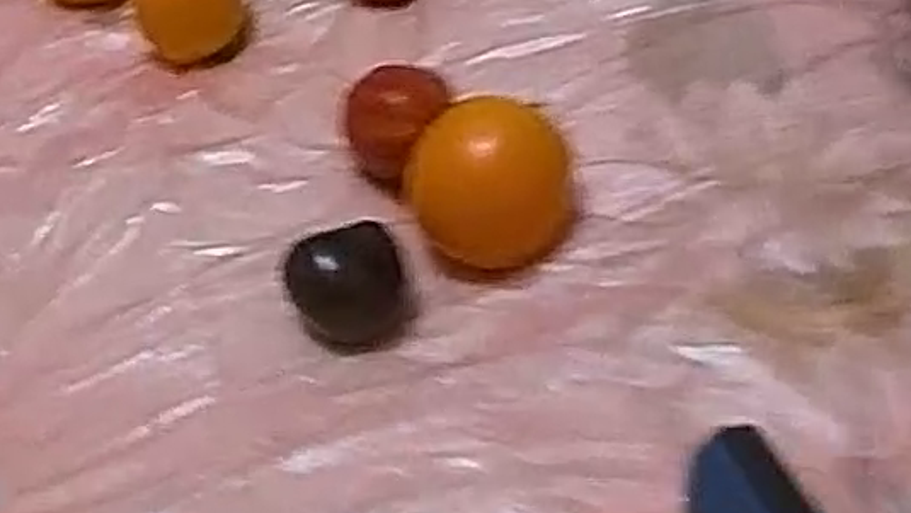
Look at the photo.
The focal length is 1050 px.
Of the two objects, the orange @ (x=492, y=166) and the dark fruit @ (x=349, y=288), the one with the shorter real length is the dark fruit.
Vertical direction in the photo, the dark fruit @ (x=349, y=288) to the orange @ (x=492, y=166): up.
Moving the orange @ (x=492, y=166) over to the dark fruit @ (x=349, y=288) requires a horizontal shift in the frame to the left.
